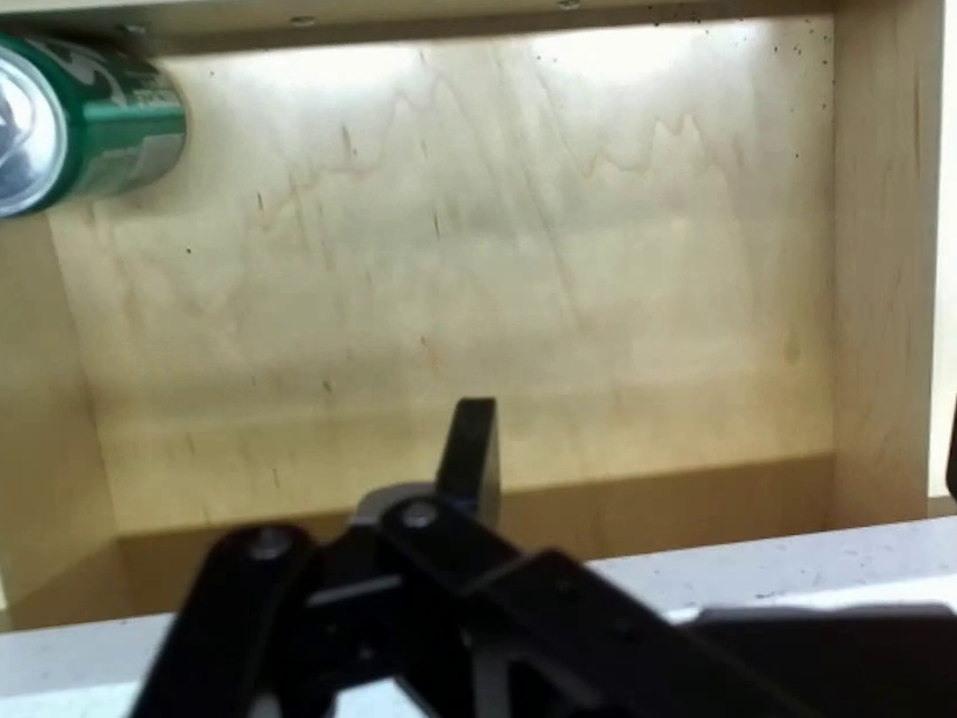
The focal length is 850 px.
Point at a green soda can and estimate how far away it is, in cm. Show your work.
Location: (27, 123)
Edge pixels: (20, 33), (40, 209)
Apparent span = √((40 - 20)² + (209 - 33)²) = 177 px
Real span ≈ 5.2 cm
Depth = focal length × real span / apparent span = 850 × 5.2 / 177 = 25.0 cm
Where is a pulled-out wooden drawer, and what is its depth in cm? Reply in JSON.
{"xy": [457, 212], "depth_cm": 37.3}
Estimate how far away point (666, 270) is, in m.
0.388
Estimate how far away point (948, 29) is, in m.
0.285
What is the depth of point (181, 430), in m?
0.383
